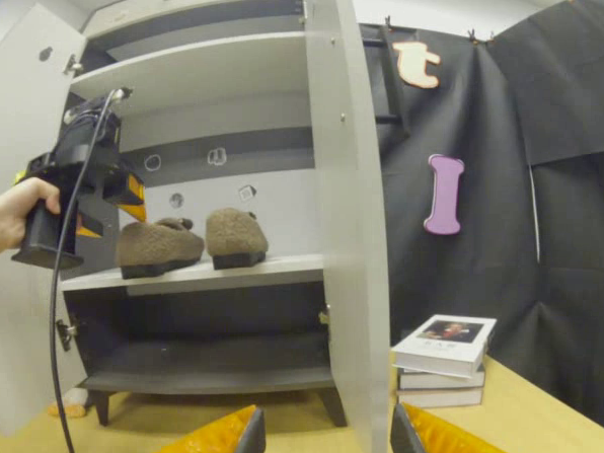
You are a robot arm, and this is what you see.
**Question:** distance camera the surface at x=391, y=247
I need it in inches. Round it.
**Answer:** It's roughly 38 inches from the lens.

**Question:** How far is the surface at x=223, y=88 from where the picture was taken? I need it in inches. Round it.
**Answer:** Depth: 27 inches.

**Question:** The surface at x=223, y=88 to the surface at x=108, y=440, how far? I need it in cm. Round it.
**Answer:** I get 86 centimetres.

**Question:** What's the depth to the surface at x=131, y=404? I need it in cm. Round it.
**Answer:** Somewhere near 51 centimetres.

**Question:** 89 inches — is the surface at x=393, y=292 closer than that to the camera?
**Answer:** Yes.

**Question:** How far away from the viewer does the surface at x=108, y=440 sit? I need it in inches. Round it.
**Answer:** The camera is 15 inches from the surface at x=108, y=440.

